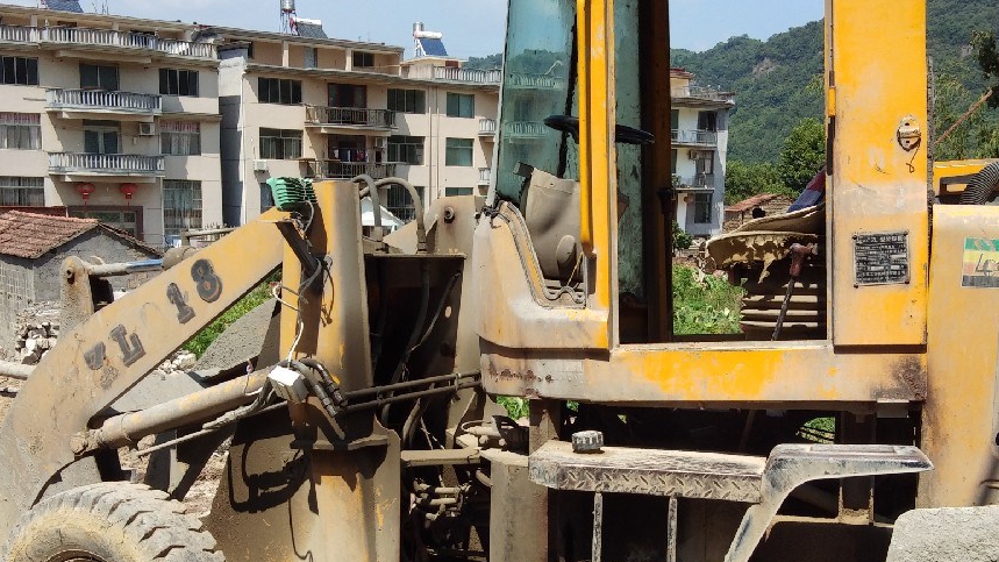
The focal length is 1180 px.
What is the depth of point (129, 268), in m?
5.027
